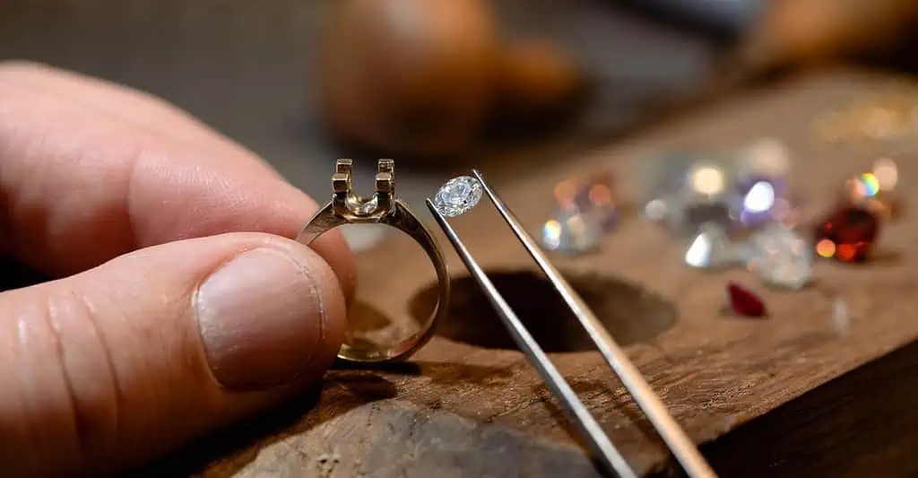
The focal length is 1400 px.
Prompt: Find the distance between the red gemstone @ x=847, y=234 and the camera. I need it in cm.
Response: 23.7 centimeters

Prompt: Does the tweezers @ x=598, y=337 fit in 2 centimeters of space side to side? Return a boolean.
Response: true

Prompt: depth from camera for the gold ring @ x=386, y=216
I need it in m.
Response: 0.182 meters

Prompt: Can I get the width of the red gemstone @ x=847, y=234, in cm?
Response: 1.0 centimeters

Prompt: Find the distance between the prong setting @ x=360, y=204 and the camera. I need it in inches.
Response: 7.1 inches

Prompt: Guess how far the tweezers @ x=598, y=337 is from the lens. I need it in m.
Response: 0.181 meters

